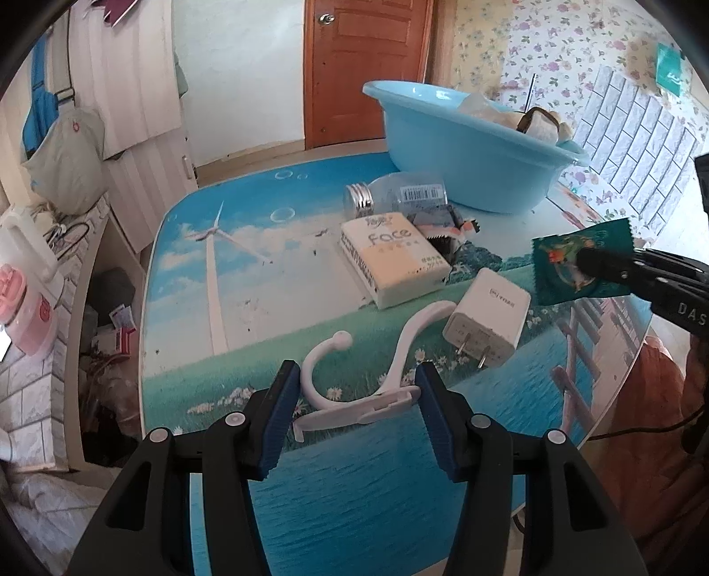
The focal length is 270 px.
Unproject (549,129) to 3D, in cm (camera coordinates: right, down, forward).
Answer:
(16.2, -14.1, 15.1)

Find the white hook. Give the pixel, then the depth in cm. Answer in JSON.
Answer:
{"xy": [367, 407], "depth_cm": 10.9}

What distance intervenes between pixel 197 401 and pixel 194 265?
10.7 centimetres

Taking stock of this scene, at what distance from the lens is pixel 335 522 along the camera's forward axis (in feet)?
0.289

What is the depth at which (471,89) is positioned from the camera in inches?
49.71

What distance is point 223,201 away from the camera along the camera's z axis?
235 mm

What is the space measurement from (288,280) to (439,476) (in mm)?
143

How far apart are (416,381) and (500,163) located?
0.178 metres

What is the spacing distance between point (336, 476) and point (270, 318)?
9.4 centimetres

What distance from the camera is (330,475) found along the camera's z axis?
10.2 centimetres

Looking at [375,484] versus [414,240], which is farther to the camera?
[414,240]

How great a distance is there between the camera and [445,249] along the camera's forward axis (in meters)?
0.165

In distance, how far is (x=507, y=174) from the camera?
182 mm

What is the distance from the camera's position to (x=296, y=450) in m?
0.108

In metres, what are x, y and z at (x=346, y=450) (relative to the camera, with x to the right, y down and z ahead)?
(-0.004, 0.070, 0.110)

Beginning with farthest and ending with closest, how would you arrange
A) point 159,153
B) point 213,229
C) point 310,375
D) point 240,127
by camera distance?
point 240,127 > point 159,153 > point 213,229 > point 310,375

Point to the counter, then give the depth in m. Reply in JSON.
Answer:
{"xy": [186, 284], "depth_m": 0.168}

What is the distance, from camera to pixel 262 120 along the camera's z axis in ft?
4.128

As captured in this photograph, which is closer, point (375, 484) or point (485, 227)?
point (375, 484)
